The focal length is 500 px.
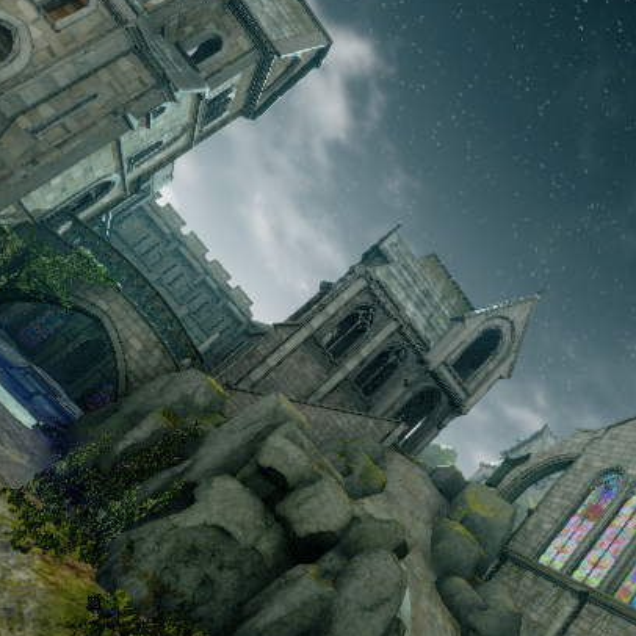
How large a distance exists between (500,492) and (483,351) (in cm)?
1106

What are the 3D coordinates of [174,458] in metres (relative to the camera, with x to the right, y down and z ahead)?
(-5.54, 5.65, 19.75)

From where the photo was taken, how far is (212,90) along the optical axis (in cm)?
2509

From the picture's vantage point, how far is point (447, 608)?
18912 mm

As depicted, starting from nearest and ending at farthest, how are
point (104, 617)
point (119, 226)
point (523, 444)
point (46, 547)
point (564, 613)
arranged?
point (104, 617) → point (46, 547) → point (564, 613) → point (119, 226) → point (523, 444)

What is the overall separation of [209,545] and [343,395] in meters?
16.6

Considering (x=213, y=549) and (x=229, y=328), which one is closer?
(x=213, y=549)

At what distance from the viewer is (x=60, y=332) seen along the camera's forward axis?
39.1 metres

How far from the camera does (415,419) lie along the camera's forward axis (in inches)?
1371

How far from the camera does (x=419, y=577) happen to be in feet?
63.0

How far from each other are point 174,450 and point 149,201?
3183 centimetres

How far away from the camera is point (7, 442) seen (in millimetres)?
18398

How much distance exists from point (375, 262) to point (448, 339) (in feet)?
27.1

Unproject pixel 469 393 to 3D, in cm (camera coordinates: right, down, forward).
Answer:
(1002, 512, 3169)

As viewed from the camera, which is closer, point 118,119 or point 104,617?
point 104,617

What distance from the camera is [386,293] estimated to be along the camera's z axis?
31589 mm

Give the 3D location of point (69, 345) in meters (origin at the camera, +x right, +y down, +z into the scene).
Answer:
(-18.21, 2.40, 39.17)

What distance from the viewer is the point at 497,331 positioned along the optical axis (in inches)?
1416

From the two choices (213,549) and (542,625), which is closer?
(213,549)

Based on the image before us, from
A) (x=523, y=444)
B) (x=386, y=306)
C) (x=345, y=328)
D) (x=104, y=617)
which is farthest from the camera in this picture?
(x=523, y=444)

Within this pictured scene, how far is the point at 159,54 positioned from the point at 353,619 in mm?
22926

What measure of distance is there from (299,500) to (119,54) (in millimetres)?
18709

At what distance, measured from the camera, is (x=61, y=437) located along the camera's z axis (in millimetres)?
24005
